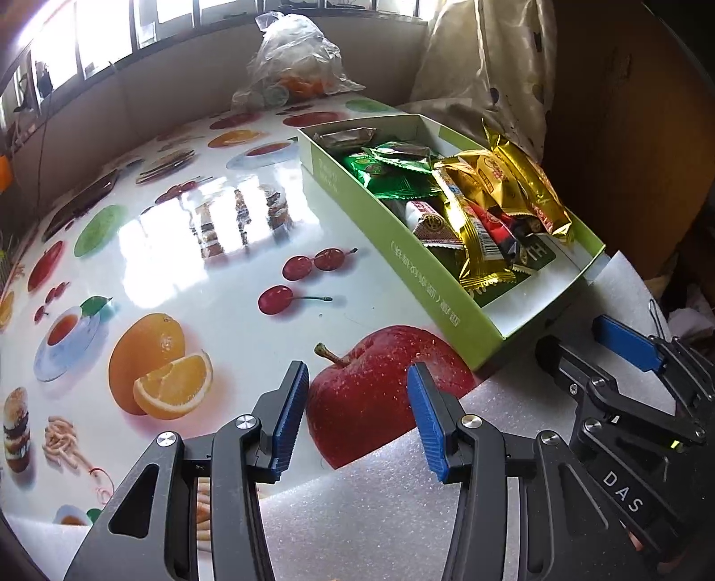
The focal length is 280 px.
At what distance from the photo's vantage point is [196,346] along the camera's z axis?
132 millimetres

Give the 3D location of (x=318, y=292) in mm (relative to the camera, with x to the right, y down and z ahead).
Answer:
(-21, -4, 154)

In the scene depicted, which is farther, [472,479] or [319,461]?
[319,461]

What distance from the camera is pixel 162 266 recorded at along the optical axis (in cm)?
16.6

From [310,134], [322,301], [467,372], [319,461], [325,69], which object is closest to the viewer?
[319,461]

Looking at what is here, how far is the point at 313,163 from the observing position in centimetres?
21.4

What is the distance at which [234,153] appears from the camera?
0.270m

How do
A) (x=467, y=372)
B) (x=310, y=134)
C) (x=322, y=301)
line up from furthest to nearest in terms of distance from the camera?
(x=310, y=134), (x=322, y=301), (x=467, y=372)

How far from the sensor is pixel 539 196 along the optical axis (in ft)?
0.522

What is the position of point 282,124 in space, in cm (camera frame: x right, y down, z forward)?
(-10.6, -25.3, 32.8)

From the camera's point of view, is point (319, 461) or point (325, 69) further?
point (325, 69)

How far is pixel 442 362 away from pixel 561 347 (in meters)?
0.064

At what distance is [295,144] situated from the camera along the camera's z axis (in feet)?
0.906

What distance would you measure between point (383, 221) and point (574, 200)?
86.7cm

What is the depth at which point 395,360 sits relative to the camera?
0.434 feet

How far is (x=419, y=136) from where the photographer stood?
0.274 m

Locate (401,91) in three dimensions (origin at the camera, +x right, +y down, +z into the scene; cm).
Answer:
(12.3, -56.7, 58.3)

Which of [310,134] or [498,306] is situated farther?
[310,134]

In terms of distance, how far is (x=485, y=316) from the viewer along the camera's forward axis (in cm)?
10.5

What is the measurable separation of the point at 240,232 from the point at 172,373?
0.359 feet

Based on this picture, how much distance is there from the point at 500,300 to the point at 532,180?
0.102 m

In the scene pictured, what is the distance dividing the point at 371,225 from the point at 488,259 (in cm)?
7.5
